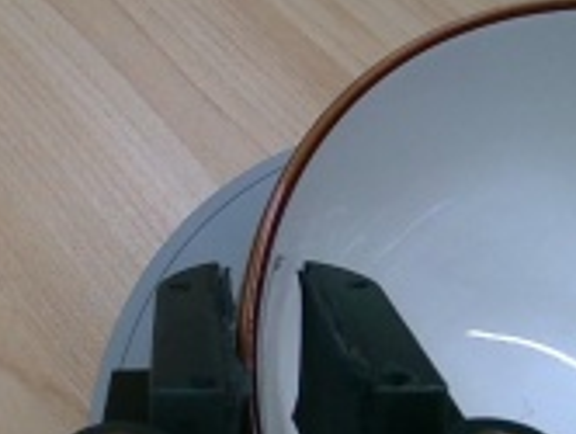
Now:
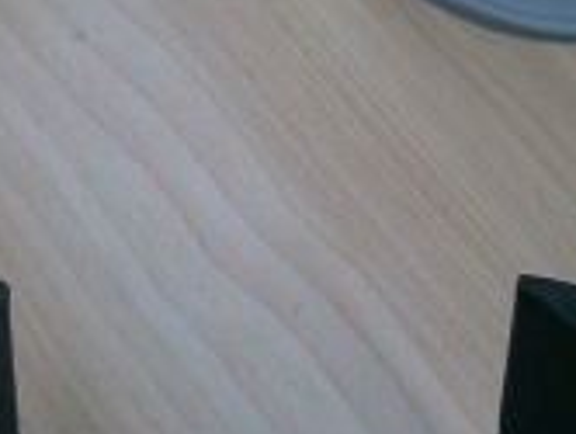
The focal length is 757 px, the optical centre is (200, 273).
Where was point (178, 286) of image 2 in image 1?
out of view
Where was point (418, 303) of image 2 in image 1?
out of view
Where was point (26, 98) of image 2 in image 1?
out of view
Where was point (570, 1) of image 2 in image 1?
out of view
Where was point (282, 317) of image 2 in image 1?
out of view
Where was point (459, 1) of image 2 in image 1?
out of view
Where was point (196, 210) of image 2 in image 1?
out of view
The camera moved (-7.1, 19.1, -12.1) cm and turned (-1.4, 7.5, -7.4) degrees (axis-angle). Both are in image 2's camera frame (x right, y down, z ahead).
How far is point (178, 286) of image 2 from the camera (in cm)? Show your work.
In image 1: out of view, so can't triangulate
Estimated depth ≈ 17.5 cm
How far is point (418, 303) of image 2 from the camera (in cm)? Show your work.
In image 1: out of view, so can't triangulate
Estimated depth ≈ 19.0 cm
